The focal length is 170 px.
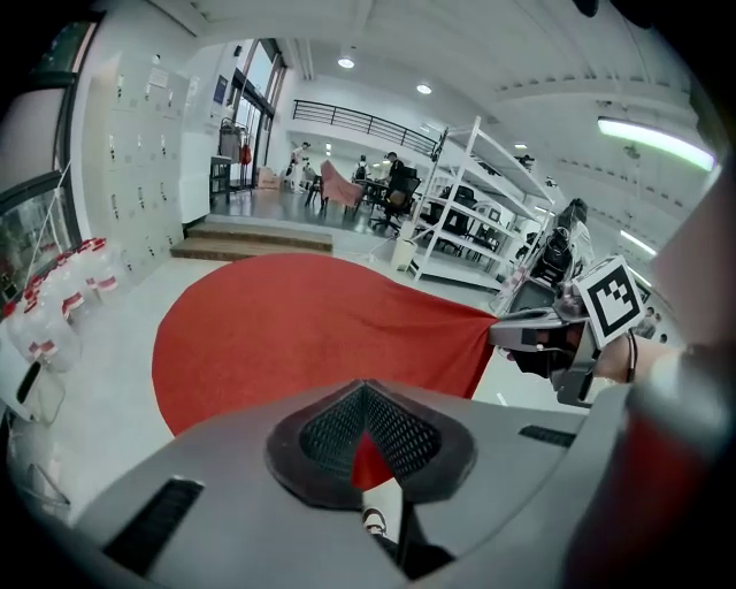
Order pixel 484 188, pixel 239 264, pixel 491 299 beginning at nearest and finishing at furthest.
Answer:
1. pixel 239 264
2. pixel 484 188
3. pixel 491 299

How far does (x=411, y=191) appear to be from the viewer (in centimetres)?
259.3

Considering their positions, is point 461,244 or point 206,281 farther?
point 461,244

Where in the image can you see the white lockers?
(138,162)

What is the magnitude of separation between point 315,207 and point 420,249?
2122mm

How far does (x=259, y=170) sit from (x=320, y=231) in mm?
4249

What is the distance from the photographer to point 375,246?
2356mm

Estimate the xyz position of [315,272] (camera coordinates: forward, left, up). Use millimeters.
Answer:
(384, 104, 58)

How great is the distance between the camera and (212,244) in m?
1.437

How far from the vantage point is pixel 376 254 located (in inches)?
94.58

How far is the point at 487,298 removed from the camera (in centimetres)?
234.4

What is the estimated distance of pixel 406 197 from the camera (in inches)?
102.00

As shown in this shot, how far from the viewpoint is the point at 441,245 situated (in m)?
3.079

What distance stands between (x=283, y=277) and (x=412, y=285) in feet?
5.957

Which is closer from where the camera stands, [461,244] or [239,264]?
[239,264]

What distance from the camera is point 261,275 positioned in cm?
32.9

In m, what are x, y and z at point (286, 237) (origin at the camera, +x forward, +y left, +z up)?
(1.779, 0.824, 0.666)

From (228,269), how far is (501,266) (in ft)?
12.442
